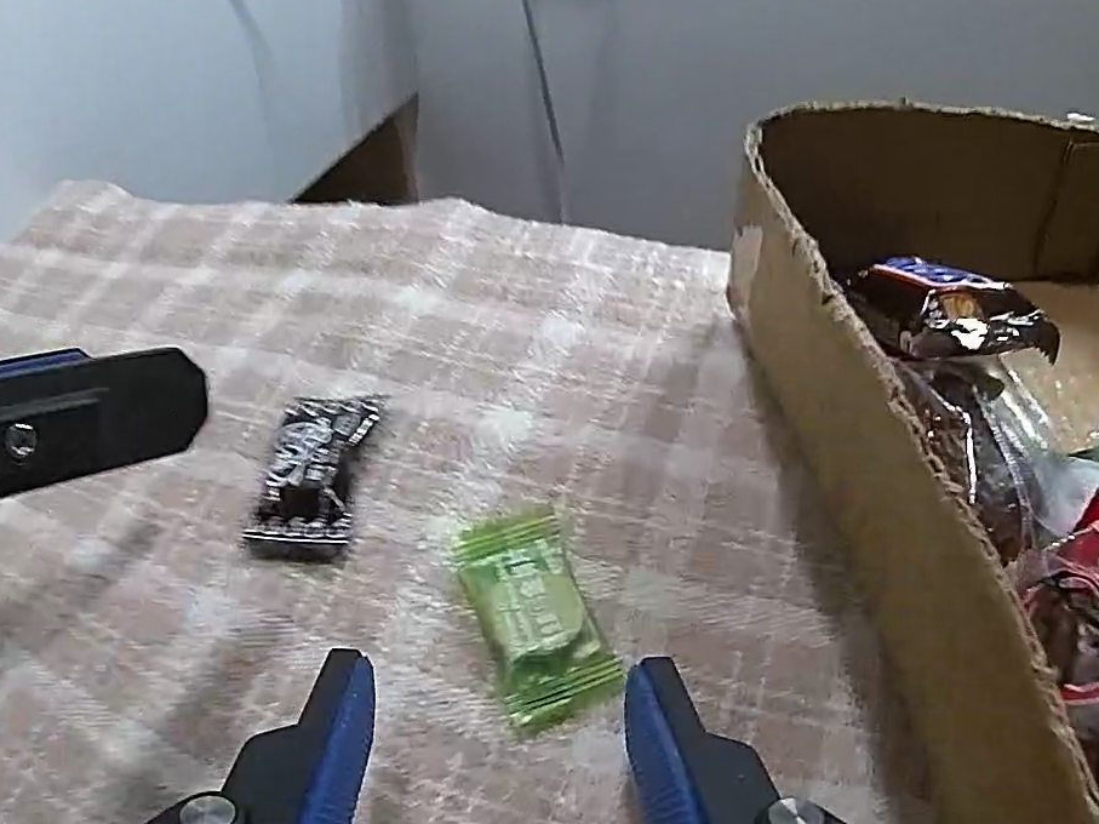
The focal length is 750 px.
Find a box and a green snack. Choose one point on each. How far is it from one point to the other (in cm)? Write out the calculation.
Box: pixel (888, 496), depth ≈ 11.6 cm
Green snack: pixel (533, 617), depth ≈ 15.3 cm
Offset across the image ≈ 6.5 cm
Depth offset = 15.3 - 11.6 = 3.7 cm
Straight-line distance = √(offset across the image² + depth offset²) = √(6.5² + 3.7²) = 7.5 cm
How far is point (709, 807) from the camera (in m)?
0.081
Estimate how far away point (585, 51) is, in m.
0.555
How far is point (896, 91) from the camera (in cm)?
45.8
